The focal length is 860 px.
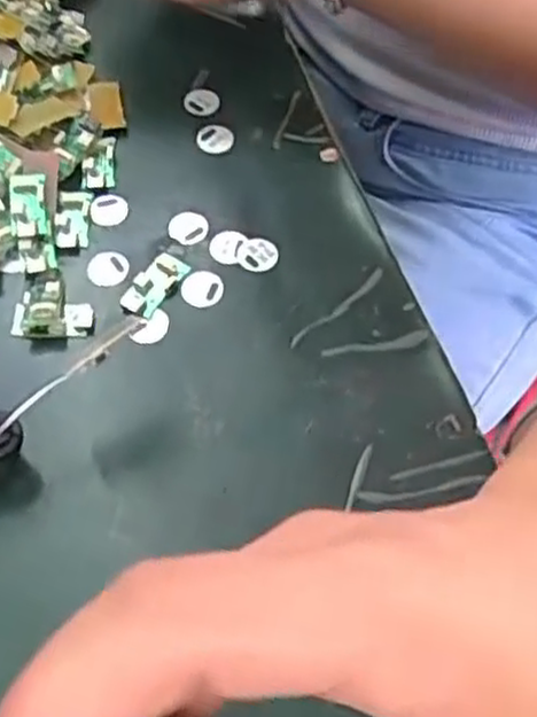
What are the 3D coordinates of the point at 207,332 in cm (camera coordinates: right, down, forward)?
(-2.4, -1.1, 34.1)

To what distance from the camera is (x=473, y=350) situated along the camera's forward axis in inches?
21.46

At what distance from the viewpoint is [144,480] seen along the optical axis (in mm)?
316

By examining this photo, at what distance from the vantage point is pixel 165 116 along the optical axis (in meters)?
0.400

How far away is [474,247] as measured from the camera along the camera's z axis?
55.4 cm

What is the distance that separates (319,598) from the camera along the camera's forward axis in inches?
5.16

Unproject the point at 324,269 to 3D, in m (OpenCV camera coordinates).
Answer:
(0.023, -0.037, 0.354)

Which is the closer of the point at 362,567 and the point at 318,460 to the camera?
the point at 362,567

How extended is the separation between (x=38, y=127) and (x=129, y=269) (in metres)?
0.076

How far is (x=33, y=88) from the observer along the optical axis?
0.379 m

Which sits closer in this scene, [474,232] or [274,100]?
[274,100]

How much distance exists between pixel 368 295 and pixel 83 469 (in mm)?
130

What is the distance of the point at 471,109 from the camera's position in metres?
0.496

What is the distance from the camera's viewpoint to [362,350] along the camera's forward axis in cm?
33.8

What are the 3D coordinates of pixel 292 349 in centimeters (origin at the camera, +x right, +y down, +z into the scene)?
(0.9, -0.4, 33.7)

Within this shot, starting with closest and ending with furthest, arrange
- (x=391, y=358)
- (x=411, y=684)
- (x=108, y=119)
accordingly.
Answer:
1. (x=411, y=684)
2. (x=391, y=358)
3. (x=108, y=119)

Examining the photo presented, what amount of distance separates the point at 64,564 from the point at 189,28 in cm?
26.3

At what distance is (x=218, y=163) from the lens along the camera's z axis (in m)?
0.387

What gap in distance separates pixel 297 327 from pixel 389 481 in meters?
0.071

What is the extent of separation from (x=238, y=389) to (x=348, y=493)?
5.6cm

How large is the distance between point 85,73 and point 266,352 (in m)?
0.170

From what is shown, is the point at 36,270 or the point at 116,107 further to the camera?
the point at 116,107

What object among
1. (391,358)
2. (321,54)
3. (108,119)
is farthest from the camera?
(321,54)
